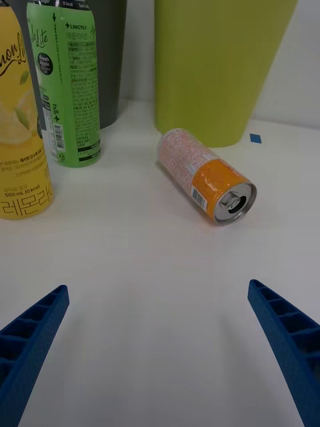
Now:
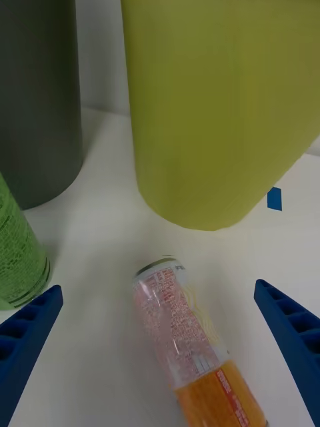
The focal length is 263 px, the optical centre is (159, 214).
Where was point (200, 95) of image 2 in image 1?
[198, 17]
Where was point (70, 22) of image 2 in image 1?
[125, 7]
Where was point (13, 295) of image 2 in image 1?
[82, 140]
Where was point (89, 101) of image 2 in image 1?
[119, 92]
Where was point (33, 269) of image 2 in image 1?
[96, 127]
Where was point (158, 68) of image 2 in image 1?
[176, 9]
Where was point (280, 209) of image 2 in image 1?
[260, 142]
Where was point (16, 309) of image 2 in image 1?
[78, 164]
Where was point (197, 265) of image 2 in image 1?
hidden
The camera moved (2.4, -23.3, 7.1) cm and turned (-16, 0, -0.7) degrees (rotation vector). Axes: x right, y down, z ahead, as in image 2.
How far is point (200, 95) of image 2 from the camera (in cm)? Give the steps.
Match in image 1: (198, 17)
Lens distortion: small
Without the rotation = (198, 17) rotated by (16, 0, 0.7) degrees = (214, -132)
Disparity in y = -132 - 95 = -227 px
Pixels from centre = -132 - 214 = -346 px
Depth = (focal length · move down - pixels from centre · move ahead) / disparity = (263 · (-23.3) - (-346) · 7.1) / (-227) = (-6127.9 - (-2456.6)) / (-227) = -3671.3 / (-227) = 16.2 cm
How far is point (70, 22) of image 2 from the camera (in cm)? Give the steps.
Match in image 1: (125, 7)
Lens distortion: small
Without the rotation = (125, 7) rotated by (16, 0, 0.7) degrees = (117, -151)
Disparity in y = -151 - 22 = -173 px
Pixels from centre = -151 - 214 = -365 px
Depth = (focal length · move down - pixels from centre · move ahead) / disparity = (263 · (-23.3) - (-365) · 7.1) / (-173) = (-6127.9 - (-2591.5)) / (-173) = -3536.4 / (-173) = 20.4 cm
